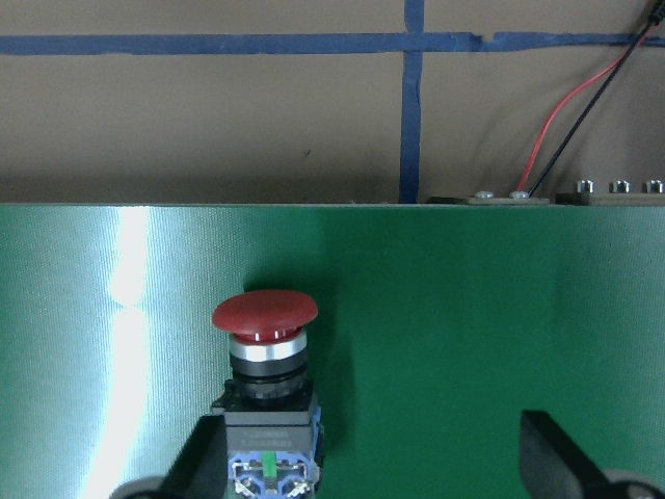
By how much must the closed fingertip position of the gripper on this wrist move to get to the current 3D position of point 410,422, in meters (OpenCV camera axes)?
(0.021, 0.017, 0.049)

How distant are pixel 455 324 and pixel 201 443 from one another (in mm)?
117

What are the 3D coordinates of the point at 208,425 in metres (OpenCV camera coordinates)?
(-0.036, 0.050, 0.137)

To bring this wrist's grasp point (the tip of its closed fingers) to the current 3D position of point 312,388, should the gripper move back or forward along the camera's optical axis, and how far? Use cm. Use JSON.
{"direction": "forward", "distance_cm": 2.8}

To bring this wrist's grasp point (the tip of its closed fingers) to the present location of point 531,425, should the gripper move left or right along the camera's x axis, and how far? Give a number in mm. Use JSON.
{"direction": "right", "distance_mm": 44}

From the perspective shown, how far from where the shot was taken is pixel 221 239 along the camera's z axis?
0.200m

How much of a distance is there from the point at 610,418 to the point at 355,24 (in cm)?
22.5

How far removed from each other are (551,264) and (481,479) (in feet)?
0.324

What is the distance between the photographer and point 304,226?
7.83 inches

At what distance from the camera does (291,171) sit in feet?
0.868

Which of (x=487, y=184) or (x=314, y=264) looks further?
(x=487, y=184)

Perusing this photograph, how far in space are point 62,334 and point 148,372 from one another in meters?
0.040

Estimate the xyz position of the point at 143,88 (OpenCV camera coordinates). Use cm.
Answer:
(-10.3, -8.7, 26.1)

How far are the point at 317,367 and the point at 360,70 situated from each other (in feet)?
0.512

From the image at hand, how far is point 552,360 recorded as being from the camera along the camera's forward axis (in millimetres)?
205

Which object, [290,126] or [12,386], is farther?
[290,126]

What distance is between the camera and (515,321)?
0.666 ft

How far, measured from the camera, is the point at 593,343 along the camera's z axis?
0.204 m

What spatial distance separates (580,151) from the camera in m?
0.260

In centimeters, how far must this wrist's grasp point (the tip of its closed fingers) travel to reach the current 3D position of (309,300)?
5.3

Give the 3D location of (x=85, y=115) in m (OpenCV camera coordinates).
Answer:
(-0.136, -0.073, 0.263)

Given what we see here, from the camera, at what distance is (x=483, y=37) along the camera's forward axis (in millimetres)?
254

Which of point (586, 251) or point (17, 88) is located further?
point (17, 88)

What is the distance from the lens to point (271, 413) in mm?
172

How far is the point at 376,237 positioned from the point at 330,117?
9.3 cm
